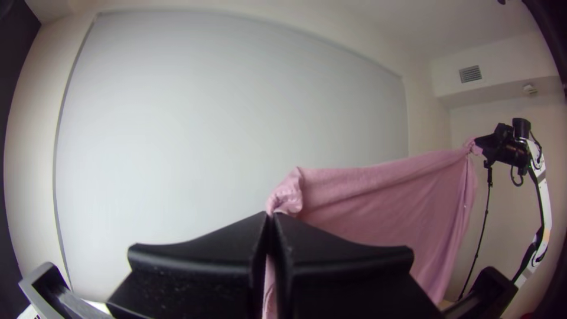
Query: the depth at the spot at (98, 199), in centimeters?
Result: 56.8 cm, roughly.
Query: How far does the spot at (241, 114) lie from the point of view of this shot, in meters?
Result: The spot at (241, 114) sits about 0.737 m away.
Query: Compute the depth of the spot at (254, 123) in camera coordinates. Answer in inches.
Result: About 29.6 in from the camera.
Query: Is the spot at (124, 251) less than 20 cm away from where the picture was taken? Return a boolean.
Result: false
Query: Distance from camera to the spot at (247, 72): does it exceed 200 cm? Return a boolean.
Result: false
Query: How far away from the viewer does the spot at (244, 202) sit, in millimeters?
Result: Approximately 731 mm.
